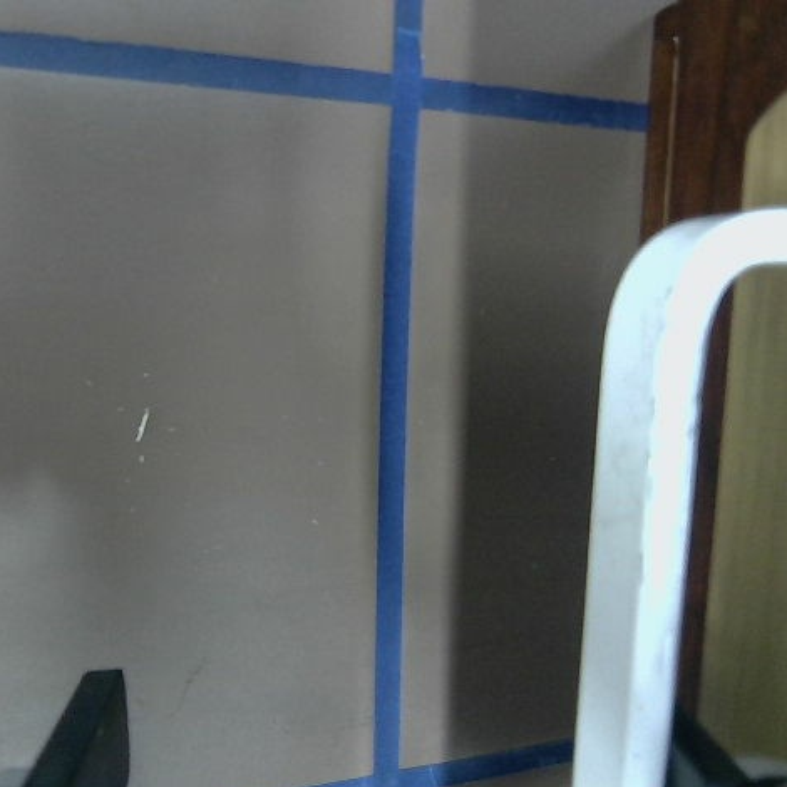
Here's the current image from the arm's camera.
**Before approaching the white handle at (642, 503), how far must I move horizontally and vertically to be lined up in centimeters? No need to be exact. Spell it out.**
Right by five centimetres; up by four centimetres.

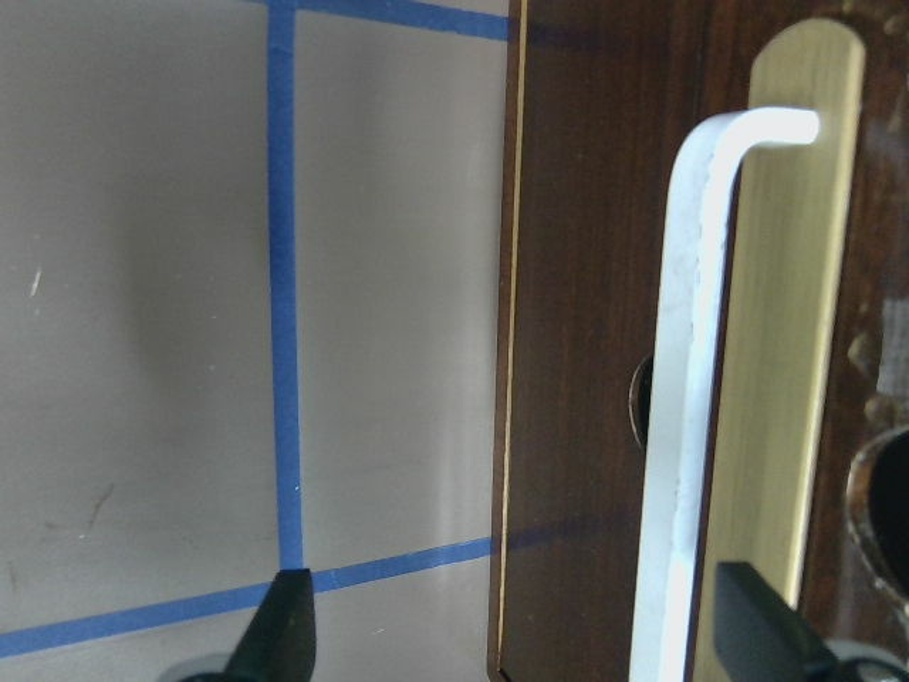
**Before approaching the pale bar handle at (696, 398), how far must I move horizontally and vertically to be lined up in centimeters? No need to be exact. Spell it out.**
Right by four centimetres; up by five centimetres.

